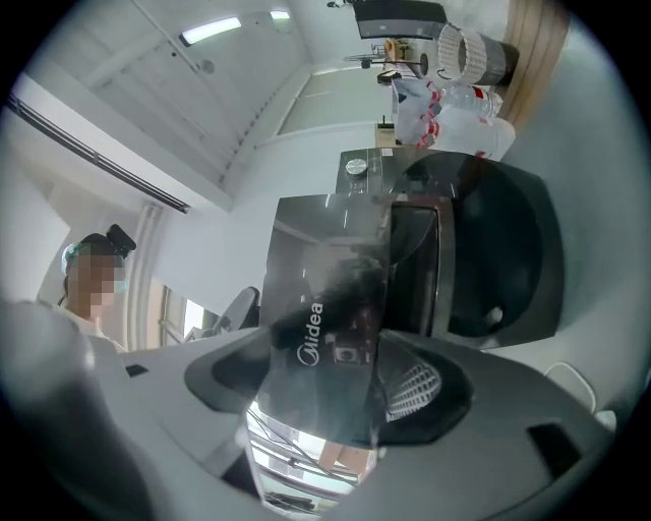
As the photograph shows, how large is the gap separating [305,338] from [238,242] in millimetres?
1704

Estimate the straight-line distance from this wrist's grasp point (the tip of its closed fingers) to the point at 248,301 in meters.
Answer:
0.175

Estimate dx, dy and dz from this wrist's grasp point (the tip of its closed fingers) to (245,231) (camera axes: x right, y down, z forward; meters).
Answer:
(-0.824, -0.320, 1.420)

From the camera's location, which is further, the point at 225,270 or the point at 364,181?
the point at 225,270

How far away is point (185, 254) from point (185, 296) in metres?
0.621

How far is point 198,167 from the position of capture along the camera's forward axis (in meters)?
1.389

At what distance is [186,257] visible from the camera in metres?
1.787

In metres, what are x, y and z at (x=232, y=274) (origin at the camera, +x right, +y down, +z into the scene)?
(-0.939, 0.183, 1.445)

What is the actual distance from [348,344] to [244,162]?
2.516m

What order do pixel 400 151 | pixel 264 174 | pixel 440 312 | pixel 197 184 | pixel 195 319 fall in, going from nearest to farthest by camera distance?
pixel 440 312, pixel 400 151, pixel 197 184, pixel 264 174, pixel 195 319

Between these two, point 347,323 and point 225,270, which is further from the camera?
point 225,270

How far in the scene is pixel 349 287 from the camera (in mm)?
84

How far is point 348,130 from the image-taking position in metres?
1.520

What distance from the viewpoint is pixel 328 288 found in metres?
0.086

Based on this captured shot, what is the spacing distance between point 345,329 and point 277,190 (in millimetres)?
1720

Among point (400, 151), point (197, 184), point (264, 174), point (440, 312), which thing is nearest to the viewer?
point (440, 312)

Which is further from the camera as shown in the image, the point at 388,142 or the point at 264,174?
the point at 264,174

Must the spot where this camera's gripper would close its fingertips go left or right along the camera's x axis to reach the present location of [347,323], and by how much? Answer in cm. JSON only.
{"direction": "right", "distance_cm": 2.0}

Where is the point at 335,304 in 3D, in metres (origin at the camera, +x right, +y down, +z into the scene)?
(0.006, 0.027, 0.083)

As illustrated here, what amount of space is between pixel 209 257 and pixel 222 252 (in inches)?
10.13

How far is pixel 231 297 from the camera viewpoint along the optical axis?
1.385 m

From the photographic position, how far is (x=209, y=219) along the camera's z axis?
5.936 feet

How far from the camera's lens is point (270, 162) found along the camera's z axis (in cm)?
172.5

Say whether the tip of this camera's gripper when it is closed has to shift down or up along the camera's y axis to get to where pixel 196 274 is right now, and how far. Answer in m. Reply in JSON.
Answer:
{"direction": "down", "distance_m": 0.174}

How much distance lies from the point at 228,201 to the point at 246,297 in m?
1.915

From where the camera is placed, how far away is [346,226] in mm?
92

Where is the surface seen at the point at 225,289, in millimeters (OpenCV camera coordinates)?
(-1027, 345, 1430)
